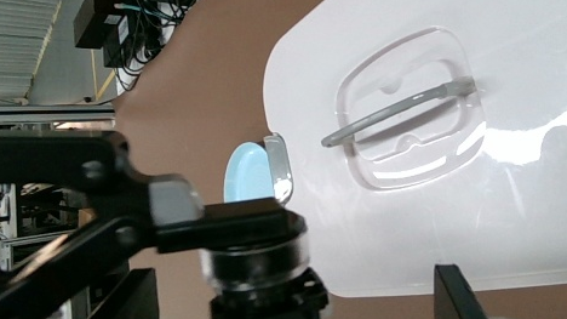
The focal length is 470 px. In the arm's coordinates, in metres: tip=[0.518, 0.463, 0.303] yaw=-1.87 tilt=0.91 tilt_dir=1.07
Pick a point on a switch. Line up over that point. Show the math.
Switch: pixel (262, 313)
Going straight down, the gripper lands at: (295, 274)
Gap right in the image ≈ 0.001 m
Gap up in the image ≈ -0.009 m
Image right, in the arm's axes = (cos(yaw), sin(yaw)) = (cos(-1.87), sin(-1.87)) = (-0.295, -0.956)
Image up, in the arm's axes = (-sin(yaw), cos(yaw)) = (0.956, -0.295)
Move = gap right × image right + gap up × image up = 0.001 × (-0.295, -0.956) + (-0.009) × (0.956, -0.295) = (-0.009, 0.002) m
Target = tip + move = (0.518, 0.463) + (-0.009, 0.002) = (0.509, 0.465) m
Length of the move = √((-0.009)² + 0.002²) = 0.009 m
Already lined up (within 0.02 m)? 0.009 < 0.02, so yes
